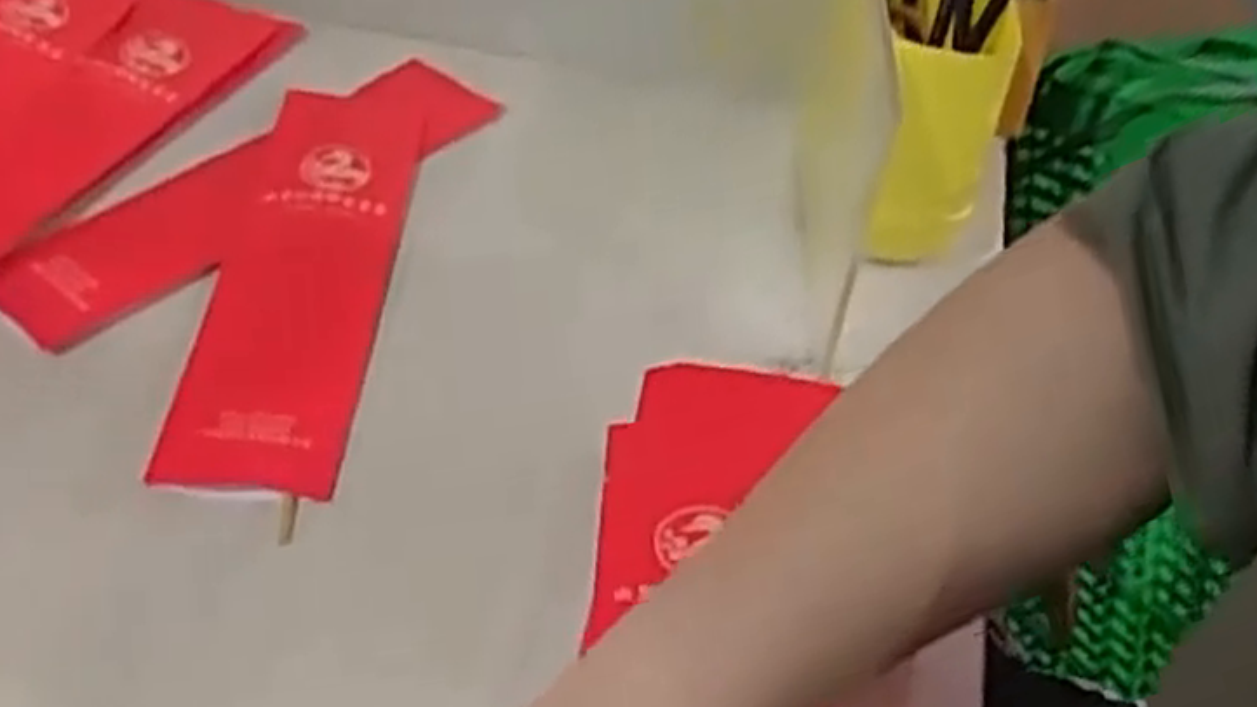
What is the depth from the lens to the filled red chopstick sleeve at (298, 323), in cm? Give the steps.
Opposite edges: (349, 99), (238, 488)
Physical size across the line of sight ~ 19.2 cm
Apparent size = sqrt((349 - 238)**2 + (488 - 99)**2) = 405 px
Focal length ~ 1360 px
Distance = focal length * physical size / apparent size = 1360 * 19.2 / 405 = 64.5 cm
